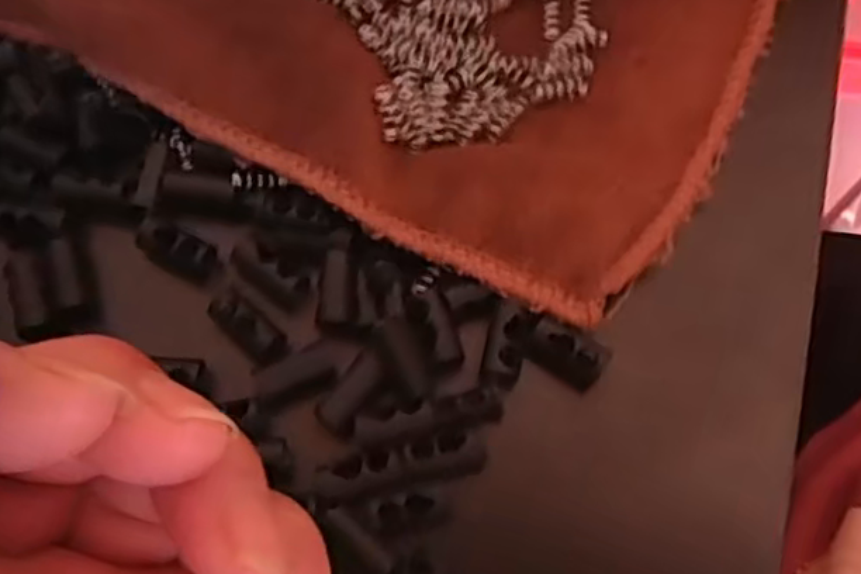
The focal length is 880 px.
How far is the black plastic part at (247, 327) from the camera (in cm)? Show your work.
Edges: (215, 297), (280, 357)
True size ≈ 2.0 cm
Apparent size = sqrt((280 - 215)^2 + (357 - 297)^2) = 88 px
Depth = focal length * true size / apparent size = 880 * 2.0 / 88 = 20.0 cm
